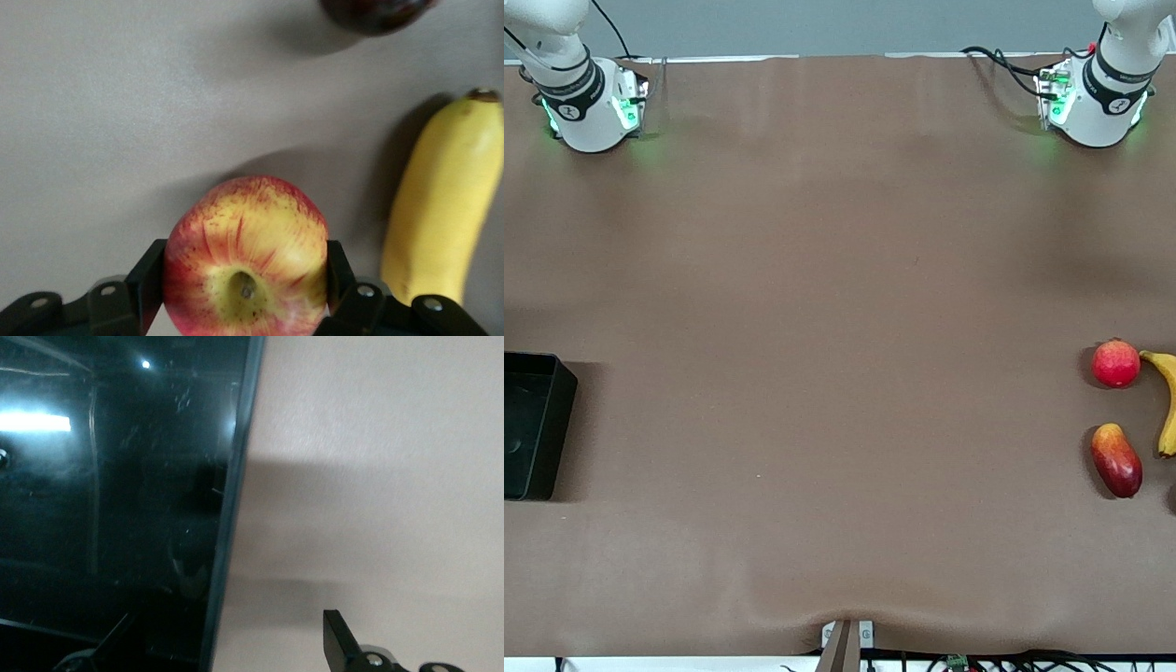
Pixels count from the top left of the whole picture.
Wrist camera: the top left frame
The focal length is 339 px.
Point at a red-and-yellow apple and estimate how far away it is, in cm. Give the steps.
Position in the image: (248, 229)
Edge pixels: (165, 259), (325, 259)
Span in the image = 325 - 165 = 160 px
Real span ≈ 6.2 cm
Distance from the camera = focal length × real span / span in the image = 339 × 6.2 / 160 = 13.1 cm
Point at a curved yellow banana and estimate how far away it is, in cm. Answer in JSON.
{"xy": [448, 202], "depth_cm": 15.7}
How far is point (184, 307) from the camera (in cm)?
12.5
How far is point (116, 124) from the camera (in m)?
0.19
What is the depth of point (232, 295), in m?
0.13
